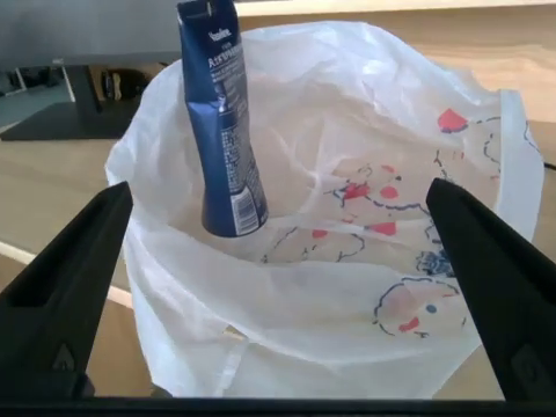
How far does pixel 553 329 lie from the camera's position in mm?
72

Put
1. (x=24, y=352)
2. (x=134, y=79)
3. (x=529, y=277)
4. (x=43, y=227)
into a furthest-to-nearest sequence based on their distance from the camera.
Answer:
(x=134, y=79) > (x=43, y=227) > (x=529, y=277) > (x=24, y=352)

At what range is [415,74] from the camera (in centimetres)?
32.6

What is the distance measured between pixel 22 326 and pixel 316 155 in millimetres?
326

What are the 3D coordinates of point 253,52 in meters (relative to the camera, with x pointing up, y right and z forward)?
(0.116, -0.019, 0.281)

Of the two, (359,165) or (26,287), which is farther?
(359,165)

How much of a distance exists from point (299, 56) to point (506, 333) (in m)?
0.26

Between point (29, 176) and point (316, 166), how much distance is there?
39.3 centimetres

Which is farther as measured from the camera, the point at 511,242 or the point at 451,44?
the point at 451,44

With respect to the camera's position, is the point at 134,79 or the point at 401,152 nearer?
the point at 401,152

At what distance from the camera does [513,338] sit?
84 mm

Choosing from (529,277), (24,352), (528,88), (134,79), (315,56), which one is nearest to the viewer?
(24,352)

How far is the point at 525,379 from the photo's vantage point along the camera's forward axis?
0.263 ft

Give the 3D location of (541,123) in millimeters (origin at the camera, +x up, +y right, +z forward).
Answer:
(119, 366, 551)

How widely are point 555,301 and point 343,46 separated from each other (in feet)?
0.92

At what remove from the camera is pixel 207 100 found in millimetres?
209

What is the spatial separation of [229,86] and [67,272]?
157mm

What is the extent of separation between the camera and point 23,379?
59mm

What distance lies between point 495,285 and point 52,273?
10.0 cm

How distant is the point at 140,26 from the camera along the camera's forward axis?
569 millimetres

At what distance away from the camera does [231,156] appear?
0.752 feet

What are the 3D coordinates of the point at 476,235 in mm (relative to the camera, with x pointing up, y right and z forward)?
(-7, 50, 99)

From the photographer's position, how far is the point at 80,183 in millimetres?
471
